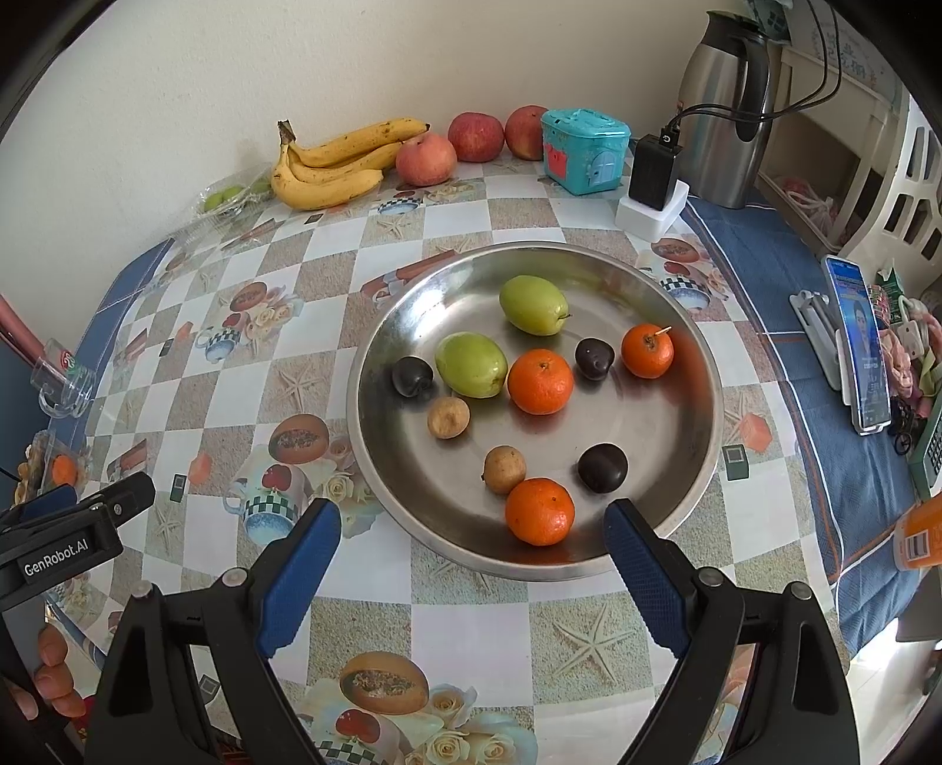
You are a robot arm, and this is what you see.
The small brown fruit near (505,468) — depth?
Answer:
about 192 mm
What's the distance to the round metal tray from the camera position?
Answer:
about 211 mm
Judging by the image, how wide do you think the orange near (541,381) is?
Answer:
about 39 mm
